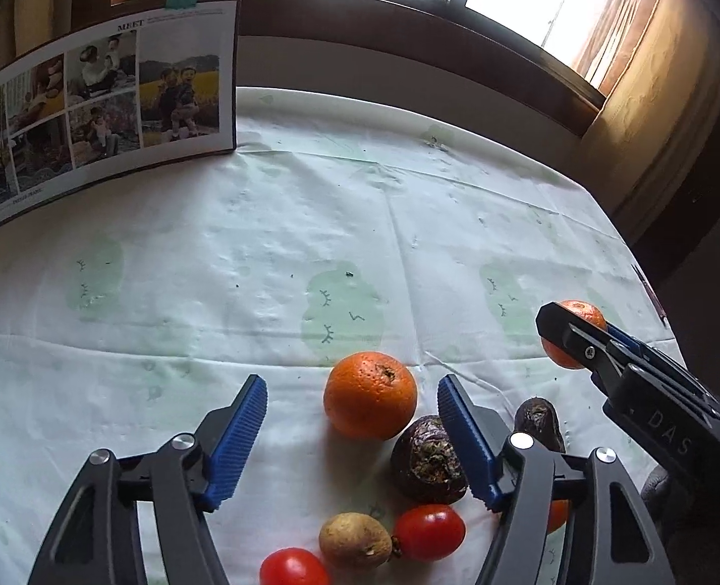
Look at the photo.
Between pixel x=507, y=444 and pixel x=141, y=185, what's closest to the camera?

pixel x=507, y=444

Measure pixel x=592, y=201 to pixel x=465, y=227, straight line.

roughly 0.400 m

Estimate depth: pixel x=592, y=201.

roughly 0.428 m

